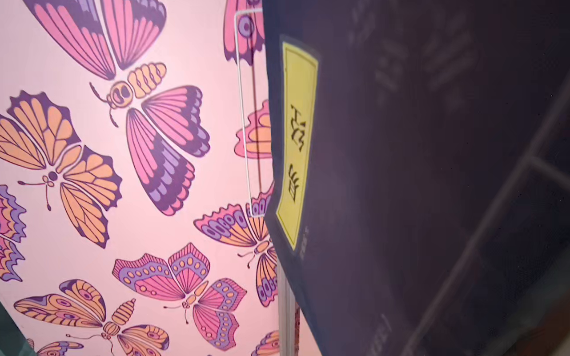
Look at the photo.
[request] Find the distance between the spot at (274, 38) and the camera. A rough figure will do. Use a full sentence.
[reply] Seen from the camera, the spot at (274, 38) lies at a depth of 5 in.
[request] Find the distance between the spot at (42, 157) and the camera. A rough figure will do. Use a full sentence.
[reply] Seen from the camera, the spot at (42, 157) lies at a depth of 16 in.
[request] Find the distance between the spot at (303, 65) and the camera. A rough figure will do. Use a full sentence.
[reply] Seen from the camera, the spot at (303, 65) lies at a depth of 5 in.
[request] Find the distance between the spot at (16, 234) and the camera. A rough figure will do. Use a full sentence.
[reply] Seen from the camera, the spot at (16, 234) lies at a depth of 17 in.
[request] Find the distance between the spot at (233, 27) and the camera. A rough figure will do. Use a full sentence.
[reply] Seen from the camera, the spot at (233, 27) lies at a depth of 15 in.
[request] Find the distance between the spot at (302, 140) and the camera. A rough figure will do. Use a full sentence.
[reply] Seen from the camera, the spot at (302, 140) lies at a depth of 5 in.
